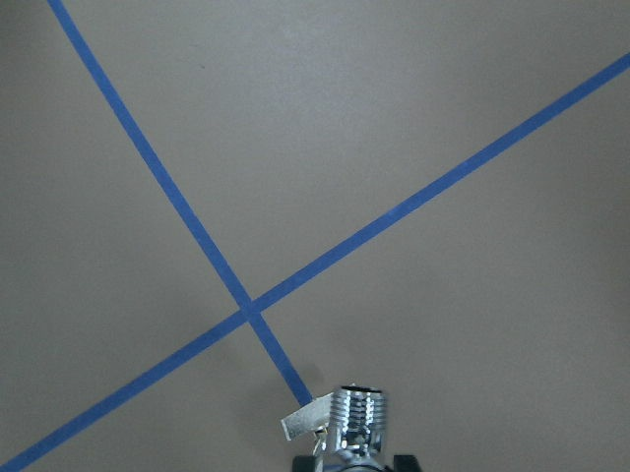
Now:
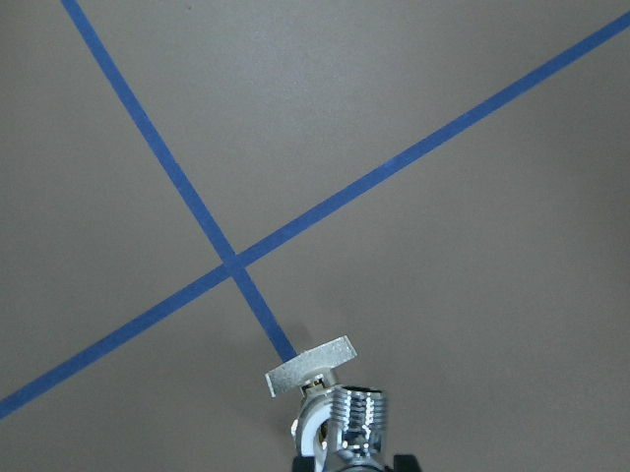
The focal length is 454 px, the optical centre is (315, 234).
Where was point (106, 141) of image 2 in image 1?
[131, 196]
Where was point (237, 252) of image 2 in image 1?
[253, 298]
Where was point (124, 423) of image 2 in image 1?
[154, 459]
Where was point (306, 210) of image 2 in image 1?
[316, 258]
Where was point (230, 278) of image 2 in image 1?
[247, 323]
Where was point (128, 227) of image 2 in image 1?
[153, 277]
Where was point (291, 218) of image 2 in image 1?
[303, 266]
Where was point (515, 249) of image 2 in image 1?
[513, 291]
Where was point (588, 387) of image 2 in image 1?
[583, 423]
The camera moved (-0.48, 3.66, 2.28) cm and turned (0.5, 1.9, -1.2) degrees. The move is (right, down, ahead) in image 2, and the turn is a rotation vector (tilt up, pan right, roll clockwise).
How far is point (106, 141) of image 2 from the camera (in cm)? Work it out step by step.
Same point in image 1: (131, 196)
Lens distortion: small
With the camera's turn undone = (131, 196) rotated by (-0.5, -1.9, 1.2) degrees = (114, 195)
Shift in y = 195 - 141 = 54 px
Pixels from centre = 195 - 234 = -39 px
Depth = (focal length × move down - pixels from centre × move ahead) / shift = (454 × 3.66 - (-39) × 2.28) / 54 = (1661.64 - (-88.92)) / 54 = 1750.56 / 54 = 32.4 cm
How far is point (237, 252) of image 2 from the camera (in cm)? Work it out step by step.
Same point in image 1: (253, 298)
Lens distortion: small
With the camera's turn undone = (253, 298) rotated by (-0.5, -1.9, 1.2) degrees = (236, 301)
Shift in y = 301 - 252 = 49 px
Pixels from centre = 301 - 234 = 67 px
Depth = (focal length × move down - pixels from centre × move ahead) / shift = (454 × 3.66 - 67 × 2.28) / 49 = (1661.64 - 152.76) / 49 = 1508.88 / 49 = 30.8 cm
